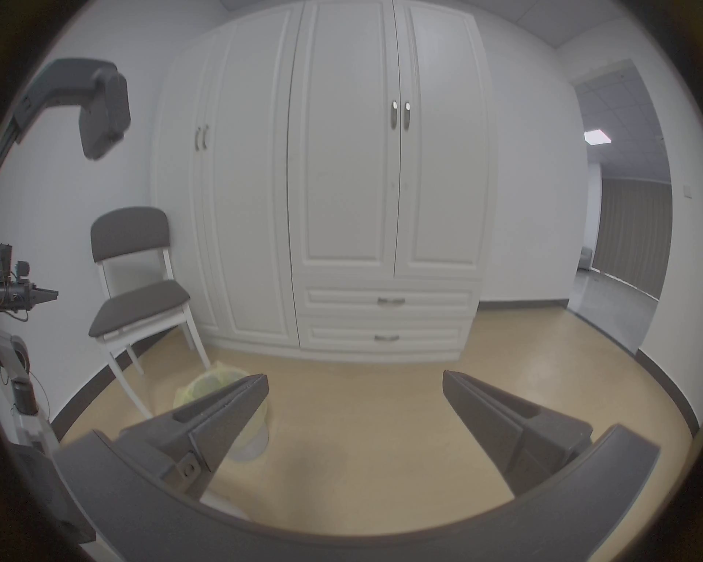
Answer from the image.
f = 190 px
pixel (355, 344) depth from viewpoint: 83 centimetres
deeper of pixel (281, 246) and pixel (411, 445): Pixel (281, 246)
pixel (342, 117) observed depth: 53 centimetres
